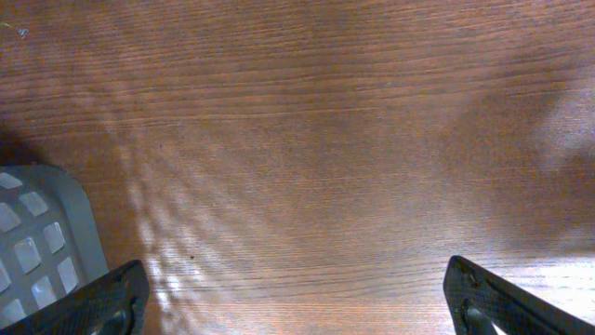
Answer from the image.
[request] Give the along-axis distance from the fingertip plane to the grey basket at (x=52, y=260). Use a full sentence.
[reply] Moving straight along its axis, the tool tip reaches the level of the grey basket at (x=52, y=260) after 9.7 centimetres.
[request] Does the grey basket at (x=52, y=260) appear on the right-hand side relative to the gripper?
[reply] No
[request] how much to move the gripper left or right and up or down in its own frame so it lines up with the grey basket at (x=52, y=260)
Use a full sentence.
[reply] In the gripper's own frame, pointing the fingers straight at the grey basket at (x=52, y=260) calls for a shift of 18.2 centimetres to the left and 8.6 centimetres down.
